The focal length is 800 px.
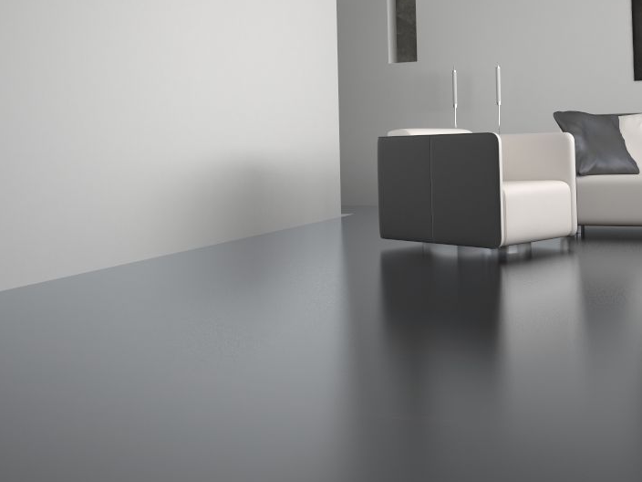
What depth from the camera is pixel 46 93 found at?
3.73 metres

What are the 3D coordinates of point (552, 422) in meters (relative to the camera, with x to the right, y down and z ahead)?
(0.48, 0.37, 1.75)

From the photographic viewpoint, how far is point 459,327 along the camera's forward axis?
2664mm

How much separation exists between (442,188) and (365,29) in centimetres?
429

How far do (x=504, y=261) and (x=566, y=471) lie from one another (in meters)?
2.70

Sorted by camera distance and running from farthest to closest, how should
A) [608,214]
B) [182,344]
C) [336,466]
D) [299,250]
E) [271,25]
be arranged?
1. [271,25]
2. [608,214]
3. [299,250]
4. [182,344]
5. [336,466]

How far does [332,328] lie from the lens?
8.83 feet

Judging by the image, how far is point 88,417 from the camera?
1849mm

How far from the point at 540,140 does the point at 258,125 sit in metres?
1.98

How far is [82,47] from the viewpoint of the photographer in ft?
12.9

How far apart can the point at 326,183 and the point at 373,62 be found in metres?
2.09

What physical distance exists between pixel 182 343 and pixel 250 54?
11.2ft

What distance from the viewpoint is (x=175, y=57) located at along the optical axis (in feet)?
15.4

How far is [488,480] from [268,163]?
14.8 feet

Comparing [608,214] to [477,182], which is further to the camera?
[608,214]

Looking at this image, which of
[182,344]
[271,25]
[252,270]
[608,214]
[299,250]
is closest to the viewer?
[182,344]

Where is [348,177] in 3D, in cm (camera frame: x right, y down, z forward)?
(30, -68, 855)

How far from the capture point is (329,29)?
6783 mm

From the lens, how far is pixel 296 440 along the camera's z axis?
168 cm

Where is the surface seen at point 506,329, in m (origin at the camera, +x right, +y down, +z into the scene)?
(0.59, 0.28, 2.62)

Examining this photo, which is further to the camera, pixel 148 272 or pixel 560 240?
pixel 560 240

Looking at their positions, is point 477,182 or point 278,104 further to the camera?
point 278,104

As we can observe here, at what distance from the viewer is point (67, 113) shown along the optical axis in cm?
387
